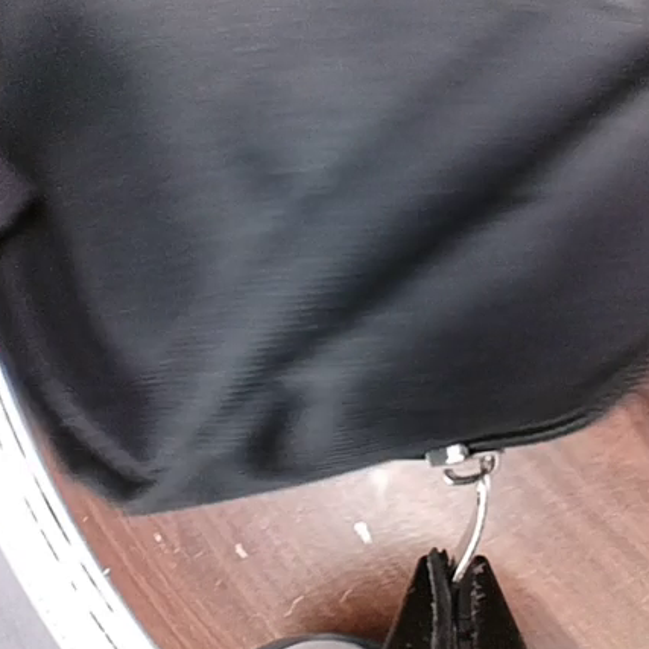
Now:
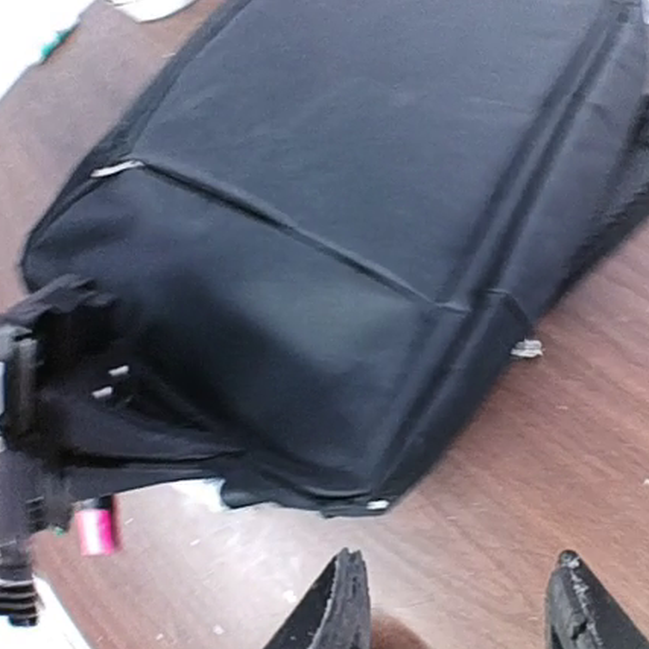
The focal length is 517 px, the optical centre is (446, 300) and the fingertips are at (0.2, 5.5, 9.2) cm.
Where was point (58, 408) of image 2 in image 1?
out of view
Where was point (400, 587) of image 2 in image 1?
[560, 554]
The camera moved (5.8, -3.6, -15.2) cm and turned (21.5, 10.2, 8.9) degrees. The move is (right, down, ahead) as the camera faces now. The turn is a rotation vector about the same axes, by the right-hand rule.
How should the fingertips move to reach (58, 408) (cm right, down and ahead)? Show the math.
Same point in image 1: out of view, so can't triangulate
Depth by eye ≈ 15.1 cm
Right of the camera ≈ -14.4 cm
Down from the camera ≈ 4.0 cm
Offset = (right, down, depth) − fingertips = (-14.4, 4.0, 15.1) − (0.2, 5.5, 9.2) = (-14.6, -1.5, 5.9) cm
Between the fingers? no
